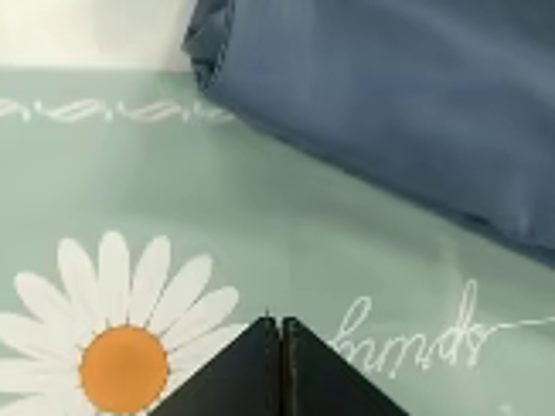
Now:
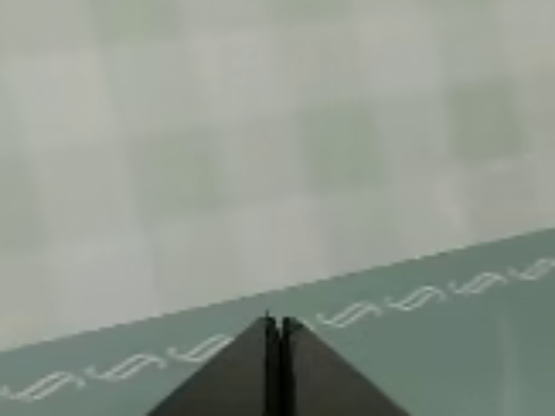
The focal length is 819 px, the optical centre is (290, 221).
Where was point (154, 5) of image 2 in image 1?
out of view
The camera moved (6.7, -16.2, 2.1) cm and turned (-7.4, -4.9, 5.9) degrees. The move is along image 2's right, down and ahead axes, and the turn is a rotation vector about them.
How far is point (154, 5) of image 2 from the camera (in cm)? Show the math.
Same point in image 1: out of view, so can't triangulate
Depth by eye: about 35.3 cm
